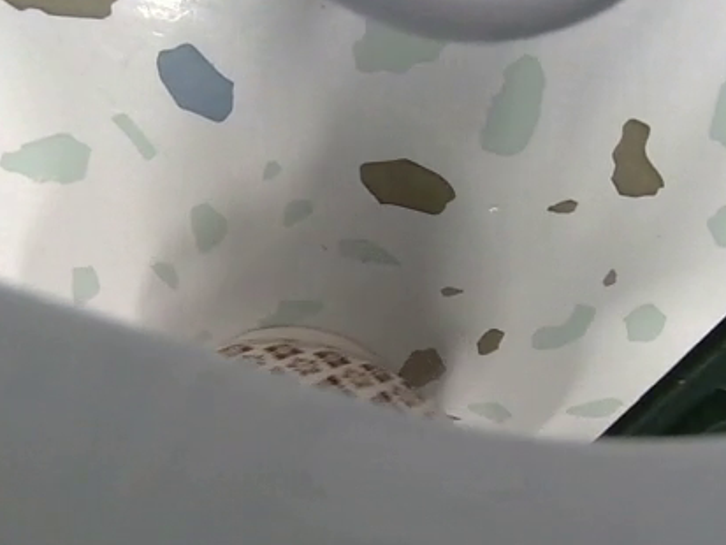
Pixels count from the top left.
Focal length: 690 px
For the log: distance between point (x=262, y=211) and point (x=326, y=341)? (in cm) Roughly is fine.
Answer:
4 cm
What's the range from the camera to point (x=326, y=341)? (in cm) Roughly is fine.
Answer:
18 cm
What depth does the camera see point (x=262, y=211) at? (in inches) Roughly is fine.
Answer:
6 in
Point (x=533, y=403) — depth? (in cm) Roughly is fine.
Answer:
20 cm
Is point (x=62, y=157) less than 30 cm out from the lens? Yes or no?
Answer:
Yes
